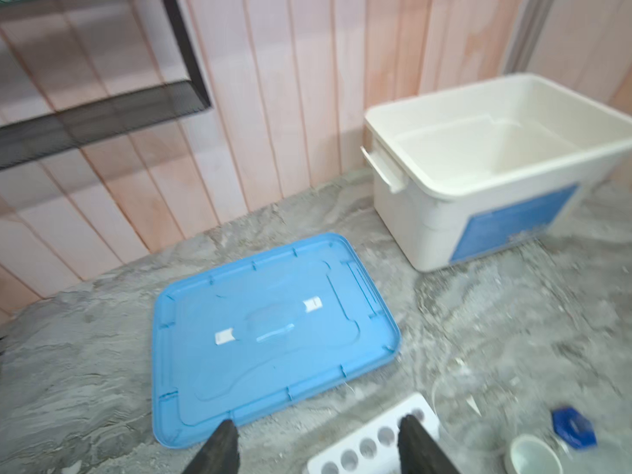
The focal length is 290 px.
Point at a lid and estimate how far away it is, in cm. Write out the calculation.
Pixel: (275, 326)
Edge pixels: (152, 375), (375, 287)
Size in pixels = sqrt((375 - 152)^2 + (375 - 287)^2) = 240 px
Actual size ≈ 33.9 cm
Distance = focal length * actual size / size in pixels = 290 * 33.9 / 240 = 41.0 cm
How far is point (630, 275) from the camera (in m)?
0.448
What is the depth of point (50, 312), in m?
0.490
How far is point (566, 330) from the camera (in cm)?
40.2
